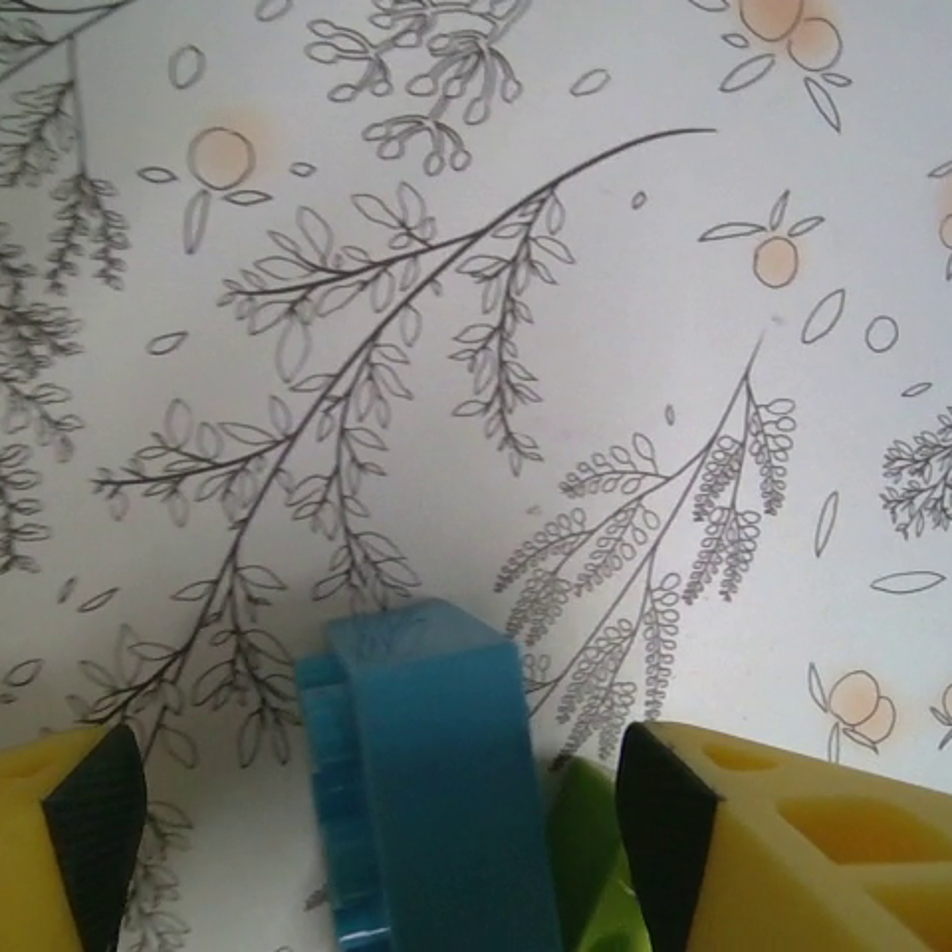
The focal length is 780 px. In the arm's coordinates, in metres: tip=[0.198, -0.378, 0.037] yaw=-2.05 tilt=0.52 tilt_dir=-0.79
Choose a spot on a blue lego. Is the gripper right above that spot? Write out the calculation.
Blue lego: pixel (431, 774)
Where the gripper would land: (380, 759)
Gap right in the image ≈ 0.004 m
Gap up in the image ≈ 0.001 m
Image right, in the arm's axes = (cos(yaw), sin(yaw)) = (cos(-2.05), sin(-2.05)) = (-0.461, -0.887)
Image up, in the arm's axes = (-sin(yaw), cos(yaw)) = (0.887, -0.461)
Move = gap right × image right + gap up × image up = 0.004 × (-0.461, -0.887) + 0.001 × (0.887, -0.461) = (-0.001, -0.004) m
Goal = tip + move = (0.198, -0.378) + (-0.001, -0.004) = (0.197, -0.382) m
Length of the move = √((-0.001)² + (-0.004)²) = 0.004 m
Lined up (within 0.02 m)? 0.004 < 0.02, so yes
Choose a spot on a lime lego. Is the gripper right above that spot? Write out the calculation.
Lime lego: pixel (582, 871)
Where the gripper would land: (380, 759)
Gap right in the image ≈ 0.032 m
Gap up in the image ≈ -0.023 m
Image right, in the arm's axes = (cos(yaw), sin(yaw)) = (cos(-2.05), sin(-2.05)) = (-0.461, -0.887)
Image up, in the arm's axes = (-sin(yaw), cos(yaw)) = (0.887, -0.461)
Move = gap right × image right + gap up × image up = 0.032 × (-0.461, -0.887) + (-0.023) × (0.887, -0.461) = (-0.035, -0.018) m
Goal = tip + move = (0.198, -0.378) + (-0.035, -0.018) = (0.163, -0.396) m
Length of the move = √((-0.035)² + (-0.018)²) = 0.039 m
Lined up (within 0.02 m)? 0.039 ≥ 0.02, so no
